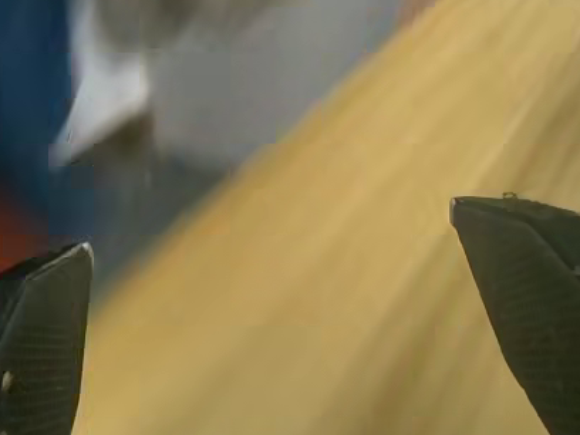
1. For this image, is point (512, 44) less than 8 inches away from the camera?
no
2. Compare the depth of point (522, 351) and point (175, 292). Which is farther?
point (175, 292)
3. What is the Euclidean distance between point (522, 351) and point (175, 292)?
approx. 7.7 inches
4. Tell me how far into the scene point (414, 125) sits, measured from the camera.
approx. 14.1 inches
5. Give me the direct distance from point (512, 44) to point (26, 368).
approx. 16.8 inches
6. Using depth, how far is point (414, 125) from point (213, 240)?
approx. 6.1 inches
